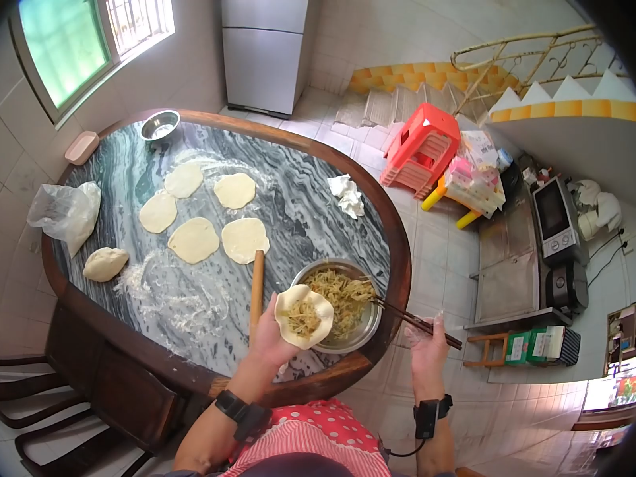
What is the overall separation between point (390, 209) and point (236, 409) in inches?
26.17

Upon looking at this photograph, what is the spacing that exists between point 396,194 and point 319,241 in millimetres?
1497

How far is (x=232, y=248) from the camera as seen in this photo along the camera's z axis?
22.89 inches

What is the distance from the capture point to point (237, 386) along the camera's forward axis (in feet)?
1.04

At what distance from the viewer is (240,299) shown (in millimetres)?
538

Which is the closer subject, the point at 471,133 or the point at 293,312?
the point at 293,312

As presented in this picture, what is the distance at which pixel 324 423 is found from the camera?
1.054 feet

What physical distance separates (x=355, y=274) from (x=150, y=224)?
571mm

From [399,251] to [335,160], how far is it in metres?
0.35

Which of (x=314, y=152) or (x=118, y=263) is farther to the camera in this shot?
(x=314, y=152)

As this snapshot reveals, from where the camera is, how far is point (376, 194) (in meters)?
0.74

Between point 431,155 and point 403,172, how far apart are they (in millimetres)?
256

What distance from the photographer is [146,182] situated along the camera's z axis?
0.62 meters

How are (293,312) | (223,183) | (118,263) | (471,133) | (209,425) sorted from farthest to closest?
1. (471,133)
2. (223,183)
3. (118,263)
4. (293,312)
5. (209,425)

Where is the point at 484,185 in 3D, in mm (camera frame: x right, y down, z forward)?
(1122, -368, 1335)

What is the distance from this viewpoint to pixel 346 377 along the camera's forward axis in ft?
1.67

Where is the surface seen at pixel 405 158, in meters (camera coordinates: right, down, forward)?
(0.610, -0.559, 1.561)

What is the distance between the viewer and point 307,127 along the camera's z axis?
6.484 ft

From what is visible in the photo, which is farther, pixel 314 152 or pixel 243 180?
pixel 314 152

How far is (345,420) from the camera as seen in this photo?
34.5cm

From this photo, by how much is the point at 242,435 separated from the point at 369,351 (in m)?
0.38

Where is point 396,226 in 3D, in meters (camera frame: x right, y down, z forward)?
(0.238, -0.039, 0.712)

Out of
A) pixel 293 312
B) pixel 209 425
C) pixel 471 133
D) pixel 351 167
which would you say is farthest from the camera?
pixel 471 133
